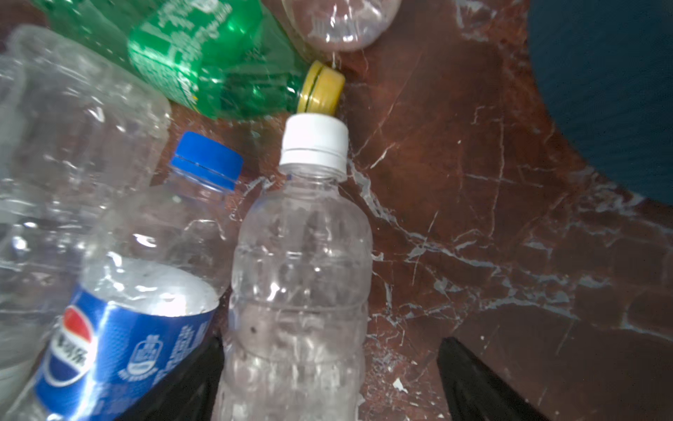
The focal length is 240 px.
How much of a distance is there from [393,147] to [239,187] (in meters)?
0.097

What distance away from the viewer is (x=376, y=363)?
0.140 metres

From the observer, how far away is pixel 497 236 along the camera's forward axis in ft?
0.456

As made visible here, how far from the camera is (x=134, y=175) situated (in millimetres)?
121

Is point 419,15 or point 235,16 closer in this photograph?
point 235,16

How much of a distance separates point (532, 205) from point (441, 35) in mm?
110

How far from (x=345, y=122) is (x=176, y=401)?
139 millimetres

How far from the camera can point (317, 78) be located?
0.382ft

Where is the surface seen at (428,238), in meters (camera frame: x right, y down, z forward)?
(0.060, 0.015, 0.141)

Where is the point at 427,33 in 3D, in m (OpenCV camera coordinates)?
(0.062, -0.102, 0.145)

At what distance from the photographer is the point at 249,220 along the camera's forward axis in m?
0.096

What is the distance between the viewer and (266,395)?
0.269 feet

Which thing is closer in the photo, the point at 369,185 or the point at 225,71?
the point at 225,71

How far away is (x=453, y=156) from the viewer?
0.465 ft

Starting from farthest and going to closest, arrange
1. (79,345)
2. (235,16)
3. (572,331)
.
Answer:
1. (572,331)
2. (235,16)
3. (79,345)

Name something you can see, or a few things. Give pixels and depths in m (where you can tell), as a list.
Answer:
- clear white-capped bottle (302, 255)
- blue-labelled bottle (120, 328): 0.090 m

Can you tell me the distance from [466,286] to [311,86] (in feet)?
0.441

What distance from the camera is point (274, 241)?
0.086 metres
